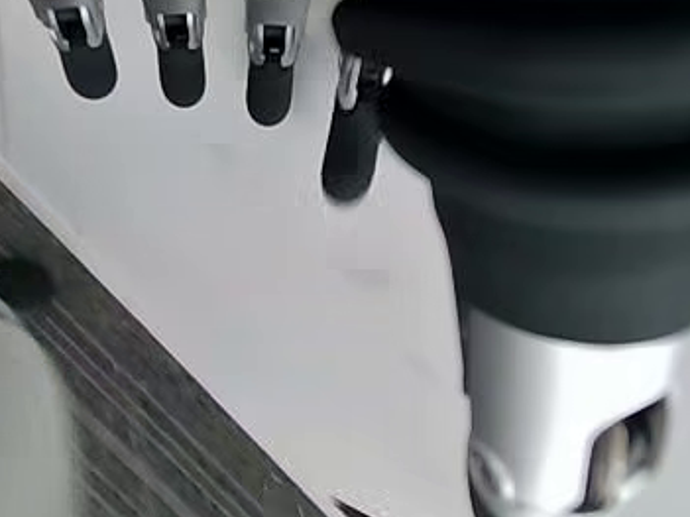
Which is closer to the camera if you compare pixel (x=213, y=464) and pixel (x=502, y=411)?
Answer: pixel (x=502, y=411)
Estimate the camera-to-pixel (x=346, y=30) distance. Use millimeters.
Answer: approx. 67 millimeters
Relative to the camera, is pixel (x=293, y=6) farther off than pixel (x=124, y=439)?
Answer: no
